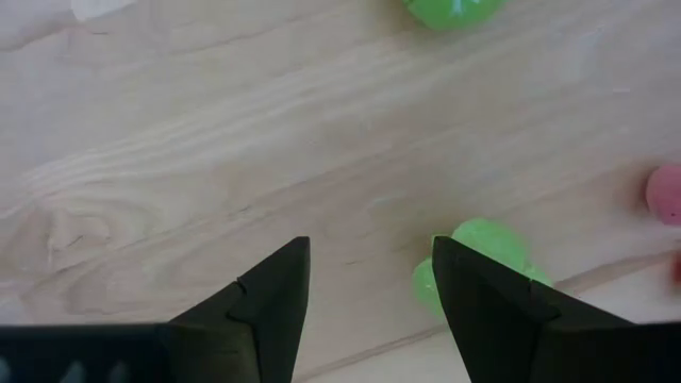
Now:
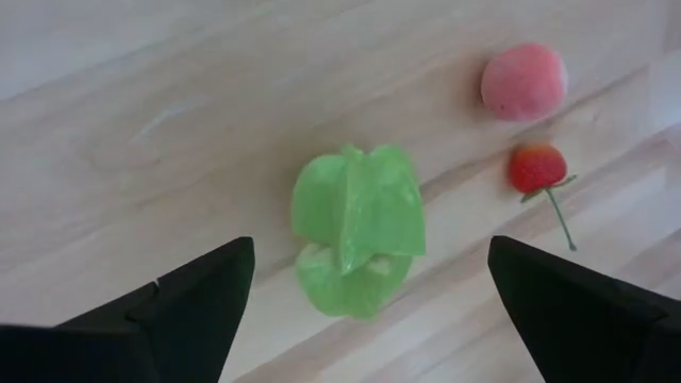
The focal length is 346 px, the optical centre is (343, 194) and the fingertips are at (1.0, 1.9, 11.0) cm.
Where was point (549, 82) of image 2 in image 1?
out of view
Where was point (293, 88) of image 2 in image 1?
[469, 188]
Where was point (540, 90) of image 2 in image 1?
out of view
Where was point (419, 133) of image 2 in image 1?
[577, 229]
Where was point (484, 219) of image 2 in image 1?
[645, 313]
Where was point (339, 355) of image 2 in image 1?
out of view
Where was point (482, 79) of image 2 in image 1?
[647, 185]
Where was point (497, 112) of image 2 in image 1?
[665, 217]
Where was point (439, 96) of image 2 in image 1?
[600, 198]
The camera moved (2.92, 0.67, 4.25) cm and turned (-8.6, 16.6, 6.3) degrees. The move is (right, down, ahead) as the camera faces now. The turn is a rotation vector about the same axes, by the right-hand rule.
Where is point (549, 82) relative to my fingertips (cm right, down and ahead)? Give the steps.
Same point in image 1: out of view, so can't triangulate
Depth by eye ≈ 13.6 cm
Right of the camera = (x - centre x) × depth / focal length = (549 - 343) × 13.6 / 346 = 8.1 cm
Down from the camera = (y - centre y) × depth / focal length = (82 - 194) × 13.6 / 346 = -4.4 cm
From the fingertips = (right, down, depth) - fingertips = (8.1, -4.4, 13.6) - (1.0, 1.9, 11.0) = (7.1, -6.3, 2.6) cm
Between the fingers? no
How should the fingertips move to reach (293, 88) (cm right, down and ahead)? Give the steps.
Same point in image 1: (469, 188)
Lens distortion: small
Corrected for the turn = (469, 188) rotated by (8.6, -16.6, -6.3) degrees = (361, 129)
Shift in x = 361 - 293 = 68 px
Pixels from centre = 361 - 343 = 18 px
Depth = (focal length × move right - pixels from centre × move ahead) / shift = (346 × 2.92 - 18 × 4.25) / 68 = (1010.32 - 76.5) / 68 = 933.82 / 68 = 13.7 cm
Right of the camera = (x - centre x) × depth / focal length = (293 - 343) × 13.7 / 346 = -2.0 cm
Down from the camera = (y - centre y) × depth / focal length = (88 - 194) × 13.7 / 346 = -4.2 cm
From the fingertips = (right, down, depth) - fingertips = (-2.0, -4.2, 13.7) - (1.0, 1.9, 11.0) = (-3.0, -6.1, 2.7) cm
Between the fingers? no
